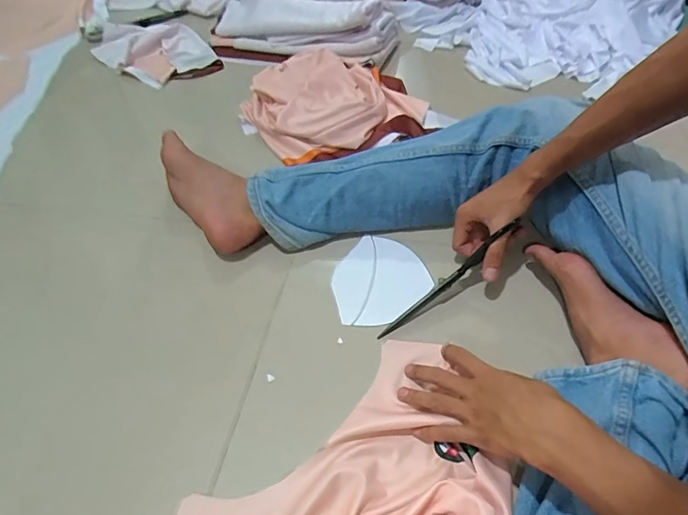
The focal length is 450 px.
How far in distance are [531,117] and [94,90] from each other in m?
0.876

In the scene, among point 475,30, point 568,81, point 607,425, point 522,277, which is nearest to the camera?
point 607,425

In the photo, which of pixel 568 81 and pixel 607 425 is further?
pixel 568 81

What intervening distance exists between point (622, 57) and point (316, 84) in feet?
2.131

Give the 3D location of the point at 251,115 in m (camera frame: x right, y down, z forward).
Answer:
(-0.165, -0.256, 0.849)

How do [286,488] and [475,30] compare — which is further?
[475,30]

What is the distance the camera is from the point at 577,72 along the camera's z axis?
2.955 ft

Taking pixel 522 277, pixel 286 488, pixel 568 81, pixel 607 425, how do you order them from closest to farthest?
1. pixel 607 425
2. pixel 286 488
3. pixel 522 277
4. pixel 568 81

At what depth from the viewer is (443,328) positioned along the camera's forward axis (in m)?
0.530

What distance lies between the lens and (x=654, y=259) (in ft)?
1.434

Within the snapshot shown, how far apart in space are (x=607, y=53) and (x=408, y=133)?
50.4cm

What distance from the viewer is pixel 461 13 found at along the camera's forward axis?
43.70 inches

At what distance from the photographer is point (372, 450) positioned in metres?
0.436

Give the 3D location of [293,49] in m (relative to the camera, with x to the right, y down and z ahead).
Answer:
(-0.105, -0.442, 0.997)

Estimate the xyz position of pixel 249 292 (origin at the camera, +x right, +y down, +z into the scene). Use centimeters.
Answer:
(-12.6, 4.8, 61.8)

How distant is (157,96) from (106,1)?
21.01 inches

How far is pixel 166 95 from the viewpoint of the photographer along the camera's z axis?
101.1cm

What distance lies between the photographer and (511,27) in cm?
100.3

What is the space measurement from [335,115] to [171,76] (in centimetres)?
43.5

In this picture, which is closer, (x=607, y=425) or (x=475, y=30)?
(x=607, y=425)

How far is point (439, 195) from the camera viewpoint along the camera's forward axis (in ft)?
1.962

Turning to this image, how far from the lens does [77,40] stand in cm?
117.8
